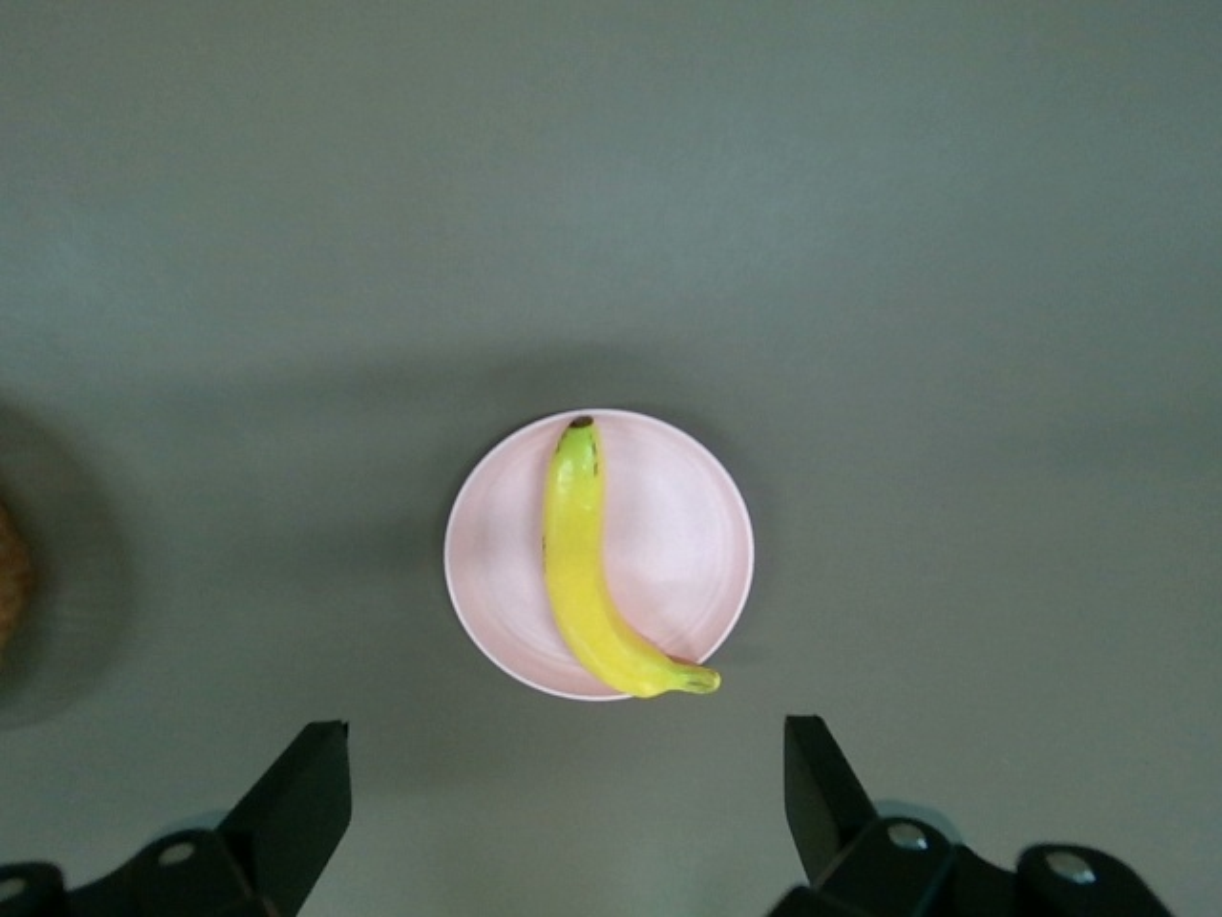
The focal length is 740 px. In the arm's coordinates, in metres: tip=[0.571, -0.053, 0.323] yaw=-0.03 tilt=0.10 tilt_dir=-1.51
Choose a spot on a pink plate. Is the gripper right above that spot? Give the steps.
Pink plate: at (676, 539)
Going straight down, the gripper lands at: (588, 459)
Offset right in the image ≈ 0.057 m
Offset up in the image ≈ -0.064 m
Image right, in the arm's axes = (cos(yaw), sin(yaw)) = (cos(-0.03), sin(-0.03)) = (1.000, -0.030)
Image up, in the arm's axes = (-sin(yaw), cos(yaw)) = (0.030, 1.000)
Move = offset right × image right + offset up × image up = 0.057 × (1.000, -0.030) + (-0.064) × (0.030, 1.000) = (0.055, -0.066) m
Goal = tip + move = (0.571, -0.053) + (0.055, -0.066) = (0.626, -0.119) m
Length of the move = √(0.055² + (-0.066)²) = 0.086 m
Lined up (within 0.02 m)? 0.086 ≥ 0.02, so no
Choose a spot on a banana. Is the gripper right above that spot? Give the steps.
Banana: at (596, 631)
Going straight down, the gripper lands at: (588, 459)
Offset right in the image ≈ 0.003 m
Offset up in the image ≈ -0.112 m
Image right, in the arm's axes = (cos(yaw), sin(yaw)) = (cos(-0.03), sin(-0.03)) = (1.000, -0.030)
Image up, in the arm's axes = (-sin(yaw), cos(yaw)) = (0.030, 1.000)
Move = offset right × image right + offset up × image up = 0.003 × (1.000, -0.030) + (-0.112) × (0.030, 1.000) = (0.000, -0.112) m
Goal = tip + move = (0.571, -0.053) + (0.000, -0.112) = (0.571, -0.165) m
Length of the move = √(0.000² + (-0.112)²) = 0.112 m
Lined up (within 0.02 m)? 0.112 ≥ 0.02, so no
